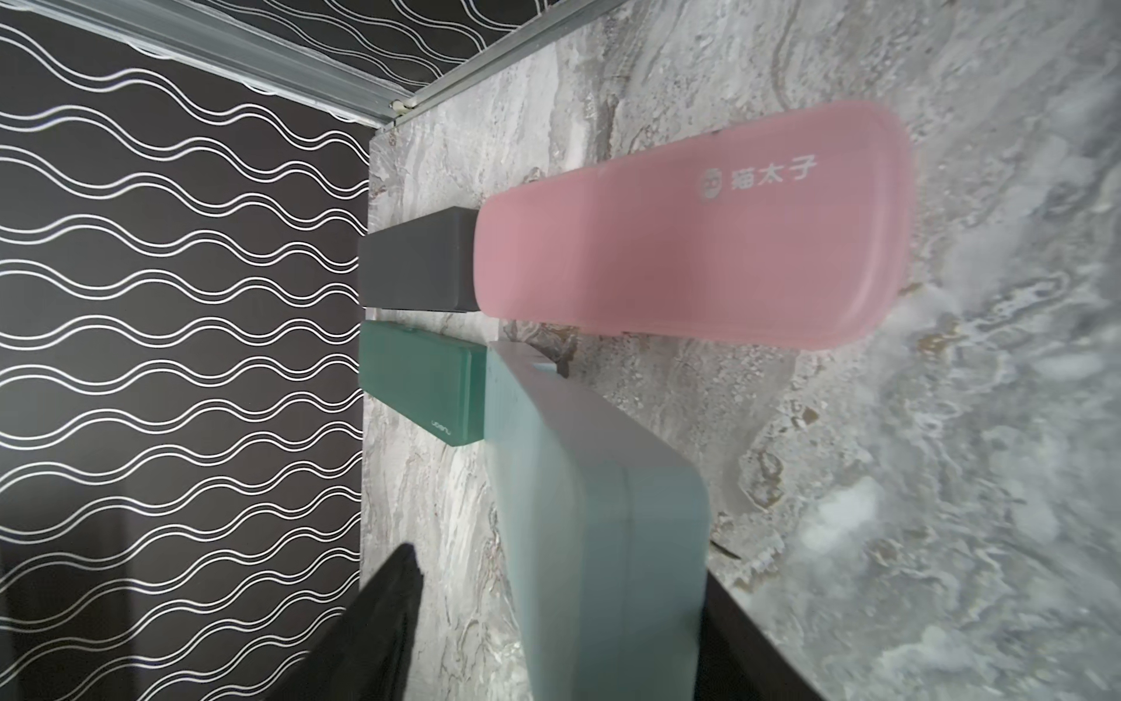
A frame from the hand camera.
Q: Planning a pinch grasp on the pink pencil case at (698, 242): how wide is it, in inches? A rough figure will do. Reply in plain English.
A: The pink pencil case at (698, 242) has a width of 3 in.
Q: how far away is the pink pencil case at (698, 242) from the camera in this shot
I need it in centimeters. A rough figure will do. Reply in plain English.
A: The estimated depth of the pink pencil case at (698, 242) from the camera is 15 cm.
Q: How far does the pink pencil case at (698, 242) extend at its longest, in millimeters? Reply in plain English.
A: The physical length of the pink pencil case at (698, 242) comes to roughly 213 mm.
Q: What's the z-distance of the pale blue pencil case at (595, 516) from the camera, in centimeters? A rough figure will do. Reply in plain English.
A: Seen from the camera, the pale blue pencil case at (595, 516) lies at a depth of 6 cm.
